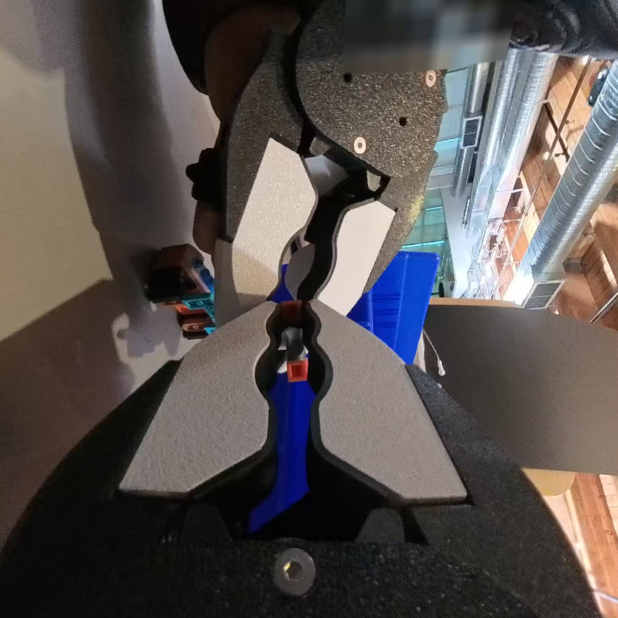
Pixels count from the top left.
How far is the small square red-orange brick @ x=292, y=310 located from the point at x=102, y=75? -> 137 mm
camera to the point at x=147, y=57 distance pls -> 192 mm
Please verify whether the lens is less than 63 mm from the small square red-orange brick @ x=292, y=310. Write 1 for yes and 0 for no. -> 0
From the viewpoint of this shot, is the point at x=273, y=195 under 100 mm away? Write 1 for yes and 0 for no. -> 0
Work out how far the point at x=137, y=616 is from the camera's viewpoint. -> 42 mm
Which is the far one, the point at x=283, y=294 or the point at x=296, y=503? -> the point at x=283, y=294
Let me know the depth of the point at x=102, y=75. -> 158 mm
